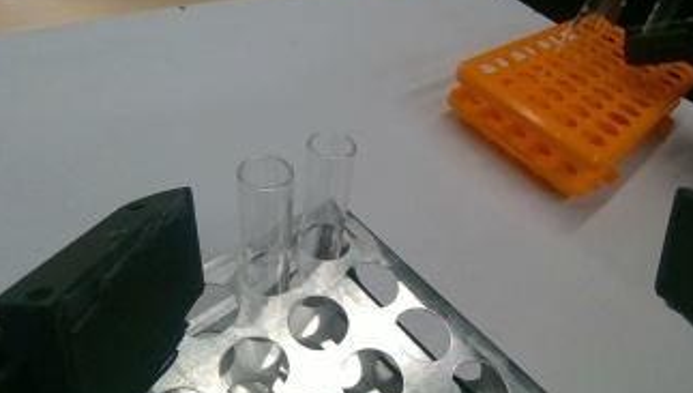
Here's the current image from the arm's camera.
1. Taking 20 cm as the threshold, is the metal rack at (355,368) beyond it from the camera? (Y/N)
N
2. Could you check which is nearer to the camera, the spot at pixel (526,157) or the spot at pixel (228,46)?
spot at pixel (526,157)
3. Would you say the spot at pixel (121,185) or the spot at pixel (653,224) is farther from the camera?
spot at pixel (653,224)
